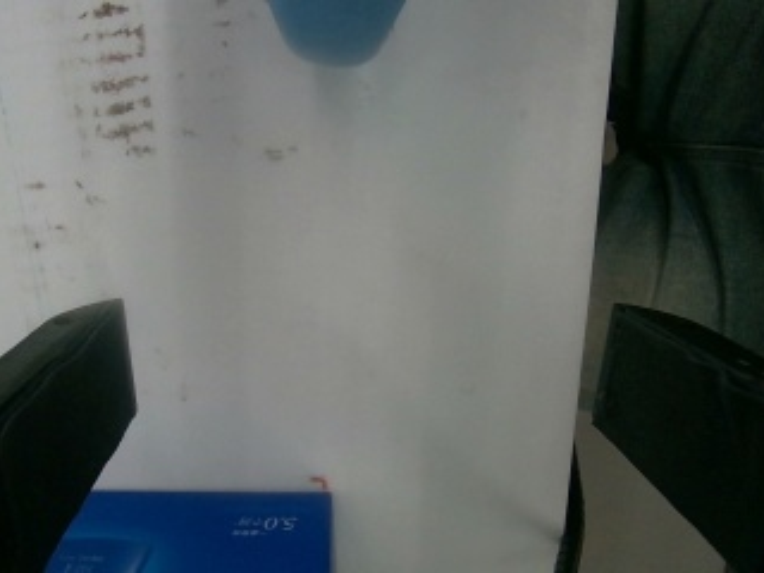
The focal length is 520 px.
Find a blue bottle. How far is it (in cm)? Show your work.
Location: (337, 29)
Endpoints: (282, 33), (387, 33)
Size in the image = 387 - 282 = 105 px
Actual size ≈ 5.0 cm
Depth = focal length × actual size / size in the image = 520 × 5.0 / 105 = 24.8 cm
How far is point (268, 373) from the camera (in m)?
0.29
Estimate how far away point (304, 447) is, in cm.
30.0
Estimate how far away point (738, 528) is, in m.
0.07
